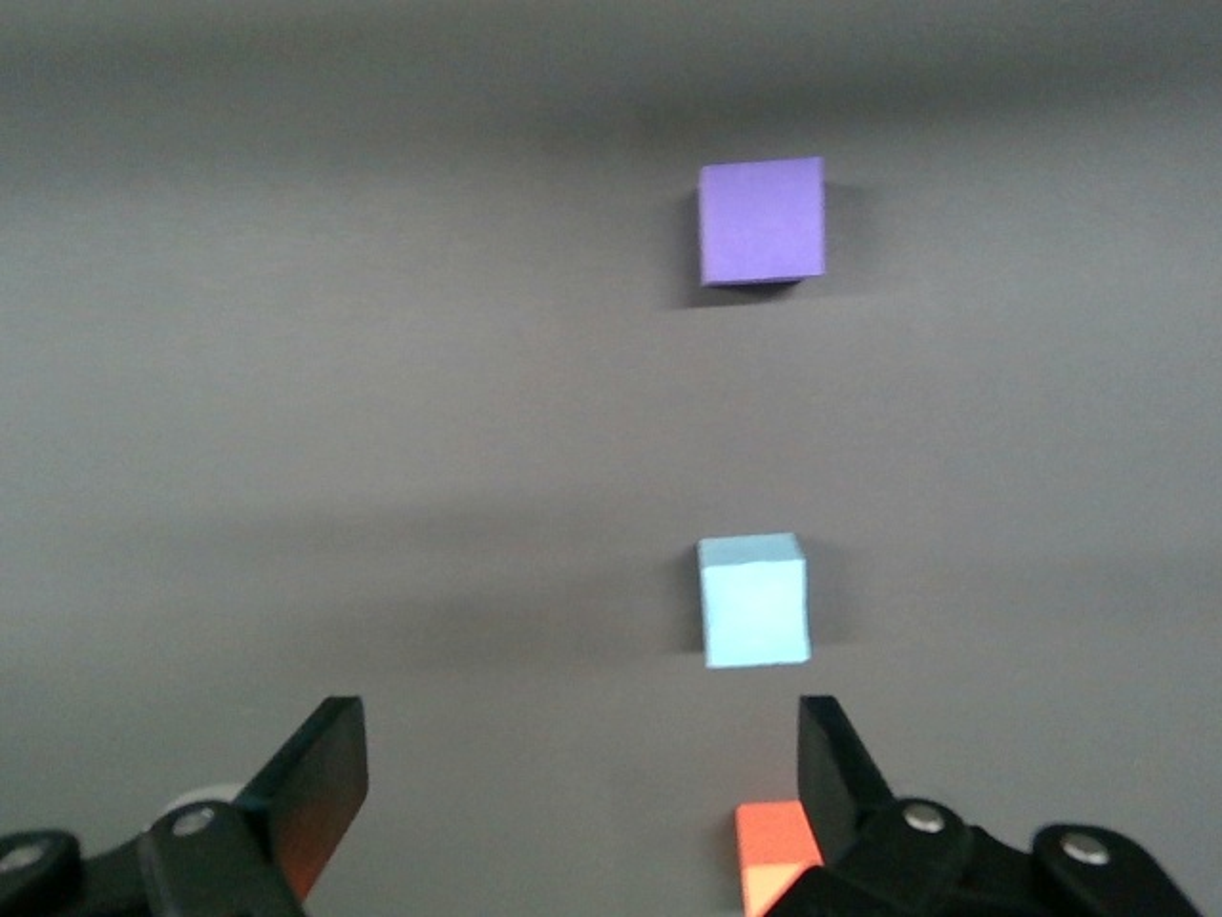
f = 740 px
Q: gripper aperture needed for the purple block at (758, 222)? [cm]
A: 6.7 centimeters
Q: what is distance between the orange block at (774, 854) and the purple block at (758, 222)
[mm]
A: Roughly 387 millimeters.
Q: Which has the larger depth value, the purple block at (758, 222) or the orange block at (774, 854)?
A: The orange block sits farther back.
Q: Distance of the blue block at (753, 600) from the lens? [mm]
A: About 421 millimeters.
